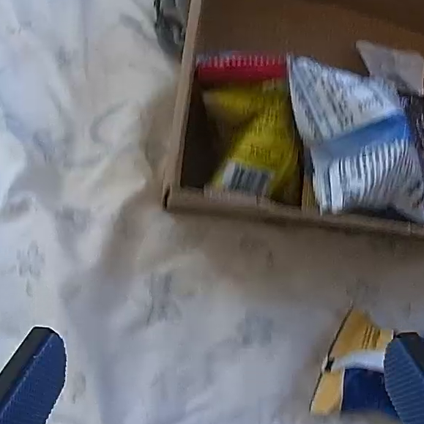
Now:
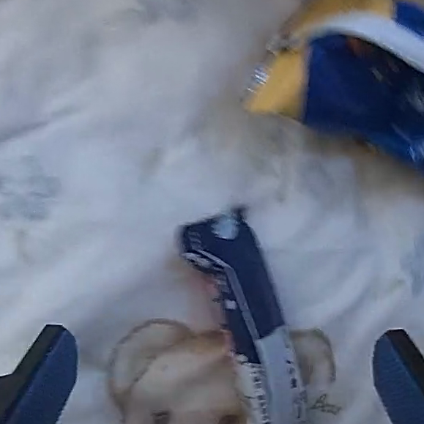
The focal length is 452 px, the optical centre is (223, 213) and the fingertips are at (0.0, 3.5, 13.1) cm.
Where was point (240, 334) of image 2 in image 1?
out of view
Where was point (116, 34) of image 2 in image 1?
[225, 354]
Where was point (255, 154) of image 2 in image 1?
out of view
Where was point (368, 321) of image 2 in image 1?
out of view
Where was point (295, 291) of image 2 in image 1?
out of view
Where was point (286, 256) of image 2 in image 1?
out of view
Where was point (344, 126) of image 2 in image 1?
[363, 408]
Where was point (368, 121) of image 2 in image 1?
[377, 405]
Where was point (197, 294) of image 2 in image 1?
out of view
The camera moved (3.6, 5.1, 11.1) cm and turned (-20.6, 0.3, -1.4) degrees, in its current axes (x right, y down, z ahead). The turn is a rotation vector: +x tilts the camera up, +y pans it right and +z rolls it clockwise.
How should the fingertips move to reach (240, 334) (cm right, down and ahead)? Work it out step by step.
In image 1: out of view, so can't triangulate
Depth by eye ≈ 12.1 cm
Right of the camera = (x − centre x) × depth / focal length = (240 − 223) × 12.1 / 452 = 0.5 cm
Down from the camera = (y − centre y) × depth / focal length = (334 − 213) × 12.1 / 452 = 3.2 cm
From the fingertips = (right, down, depth) − fingertips = (0.5, 3.2, 12.1) − (0.0, 3.5, 13.1) = (0.5, -0.3, -1.0) cm
Between the fingers? yes
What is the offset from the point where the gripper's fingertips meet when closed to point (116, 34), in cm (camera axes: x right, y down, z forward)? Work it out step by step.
In image 1: (225, 354)
Lens distortion: too large to triangulate
Depth by eye ≈ 14.6 cm
Right of the camera ≈ -3.7 cm
Down from the camera ≈ -6.2 cm
From the fingertips = (right, down, depth) − fingertips = (-3.7, -6.2, 14.6) − (0.0, 3.5, 13.1) = (-3.7, -9.7, 1.5) cm
Between the fingers? no
